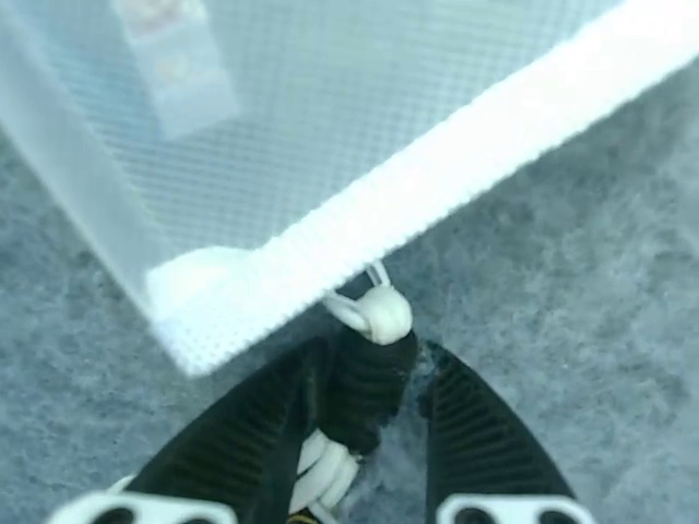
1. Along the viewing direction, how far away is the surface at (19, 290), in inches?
I'd estimate 4.5 inches.
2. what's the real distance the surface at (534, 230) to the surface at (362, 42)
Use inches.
Straight line: 2.1 inches.
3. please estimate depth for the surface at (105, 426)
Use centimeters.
The depth is 12.4 centimeters.
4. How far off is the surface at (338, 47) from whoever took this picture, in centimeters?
The depth is 9.7 centimeters.
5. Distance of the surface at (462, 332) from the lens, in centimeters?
Somewhere near 11.4 centimeters.
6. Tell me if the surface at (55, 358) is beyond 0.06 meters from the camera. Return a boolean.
True
